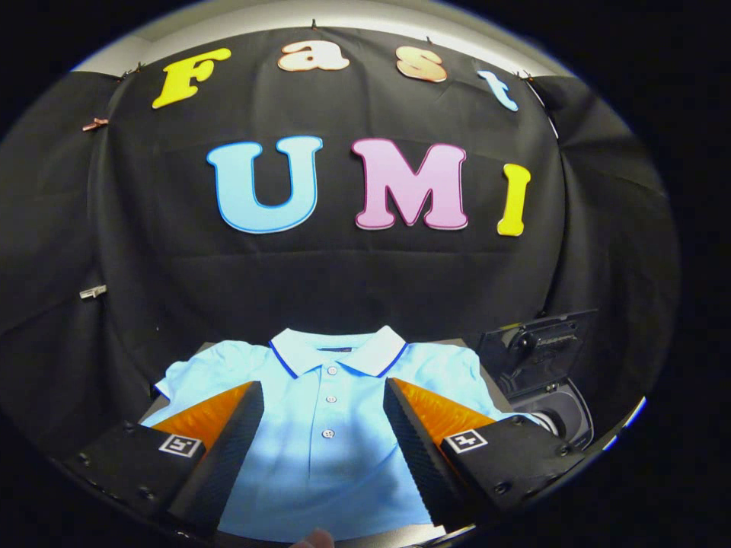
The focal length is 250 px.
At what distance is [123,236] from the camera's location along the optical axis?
538mm

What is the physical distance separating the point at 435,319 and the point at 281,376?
732 millimetres

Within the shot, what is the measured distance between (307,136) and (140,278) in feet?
2.58

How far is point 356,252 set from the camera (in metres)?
0.75

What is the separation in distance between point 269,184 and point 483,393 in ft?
2.35

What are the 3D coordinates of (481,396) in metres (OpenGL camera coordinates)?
(0.123, -0.136, -0.201)

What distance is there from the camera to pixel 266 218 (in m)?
0.66

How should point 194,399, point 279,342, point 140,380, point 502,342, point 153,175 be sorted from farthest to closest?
point 140,380
point 153,175
point 502,342
point 279,342
point 194,399

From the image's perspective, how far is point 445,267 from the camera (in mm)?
809

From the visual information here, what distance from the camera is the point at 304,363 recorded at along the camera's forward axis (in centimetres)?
23.9

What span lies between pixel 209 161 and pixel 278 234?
1.123 feet

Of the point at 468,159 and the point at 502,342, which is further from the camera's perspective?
the point at 468,159

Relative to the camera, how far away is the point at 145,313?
0.65m

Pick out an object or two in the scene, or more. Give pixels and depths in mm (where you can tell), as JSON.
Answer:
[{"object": "dark washing machine", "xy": [546, 381]}, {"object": "light blue polo shirt", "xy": [325, 426], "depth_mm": 164}]

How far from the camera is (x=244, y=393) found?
4.39 inches

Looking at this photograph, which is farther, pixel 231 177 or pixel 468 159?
pixel 468 159

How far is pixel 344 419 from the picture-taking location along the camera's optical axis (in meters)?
0.17

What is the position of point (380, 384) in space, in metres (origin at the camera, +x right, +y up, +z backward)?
(0.018, -0.119, -0.214)
